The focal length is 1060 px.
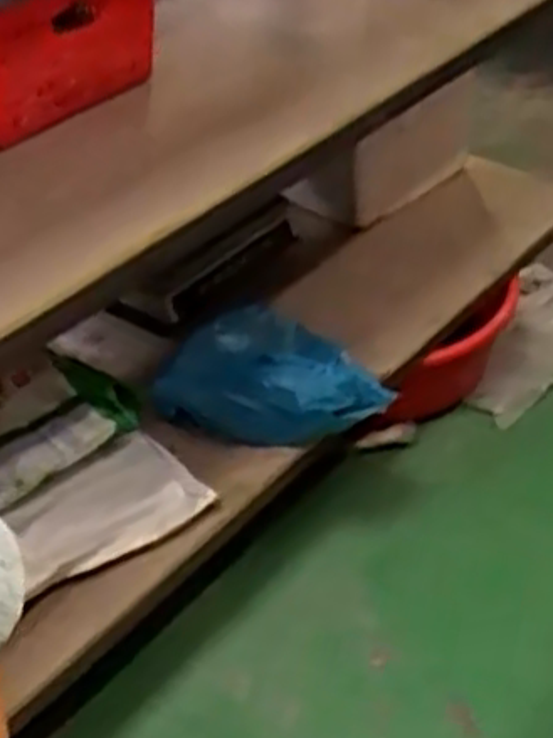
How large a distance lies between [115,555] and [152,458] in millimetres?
151

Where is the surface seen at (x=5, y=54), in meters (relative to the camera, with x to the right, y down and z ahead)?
(-0.278, -0.323, 1.112)

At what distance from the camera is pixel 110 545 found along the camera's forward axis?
1143 mm

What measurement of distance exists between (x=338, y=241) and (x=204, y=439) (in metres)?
0.44

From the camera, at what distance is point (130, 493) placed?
3.908 ft

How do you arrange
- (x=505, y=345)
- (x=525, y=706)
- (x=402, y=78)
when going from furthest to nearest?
(x=505, y=345) > (x=525, y=706) > (x=402, y=78)

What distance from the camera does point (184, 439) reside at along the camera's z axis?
4.332 ft

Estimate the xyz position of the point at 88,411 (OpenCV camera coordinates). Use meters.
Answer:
(-0.214, 0.048, 1.210)

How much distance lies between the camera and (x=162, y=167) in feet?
4.21

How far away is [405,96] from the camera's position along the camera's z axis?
1119 mm

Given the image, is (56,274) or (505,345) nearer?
(56,274)

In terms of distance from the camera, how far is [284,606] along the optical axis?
51.23 inches

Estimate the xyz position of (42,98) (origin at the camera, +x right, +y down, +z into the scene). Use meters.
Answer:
(-0.239, -0.276, 1.101)

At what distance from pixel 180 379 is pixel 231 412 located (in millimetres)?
84

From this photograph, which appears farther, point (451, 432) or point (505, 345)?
point (505, 345)

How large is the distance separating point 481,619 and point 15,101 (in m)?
0.82

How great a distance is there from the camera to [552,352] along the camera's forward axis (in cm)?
167.8

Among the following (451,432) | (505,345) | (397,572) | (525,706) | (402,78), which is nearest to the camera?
(402,78)

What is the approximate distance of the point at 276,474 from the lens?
1.24 metres

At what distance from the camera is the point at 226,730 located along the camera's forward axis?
118.3 centimetres

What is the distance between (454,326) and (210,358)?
1.489 feet

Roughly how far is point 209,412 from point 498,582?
43.4 cm

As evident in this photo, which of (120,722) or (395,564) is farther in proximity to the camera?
(395,564)
